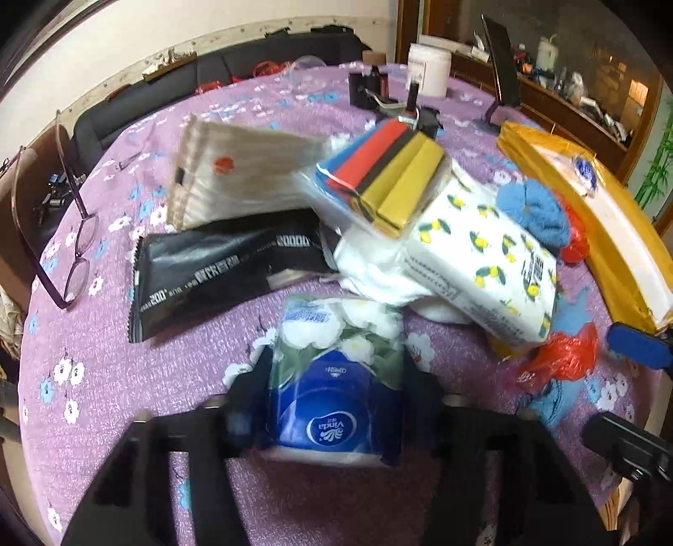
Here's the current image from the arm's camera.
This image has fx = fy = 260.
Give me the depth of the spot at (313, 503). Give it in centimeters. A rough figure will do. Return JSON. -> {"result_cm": 8}
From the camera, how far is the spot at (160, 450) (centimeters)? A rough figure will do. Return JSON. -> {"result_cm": 5}
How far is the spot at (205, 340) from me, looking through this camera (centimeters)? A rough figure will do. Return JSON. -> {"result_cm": 13}
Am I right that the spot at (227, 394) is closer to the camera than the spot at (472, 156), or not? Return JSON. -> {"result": true}
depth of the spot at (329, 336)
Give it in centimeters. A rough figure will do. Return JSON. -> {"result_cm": 10}
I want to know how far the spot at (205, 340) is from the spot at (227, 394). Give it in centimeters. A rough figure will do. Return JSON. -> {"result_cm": 6}
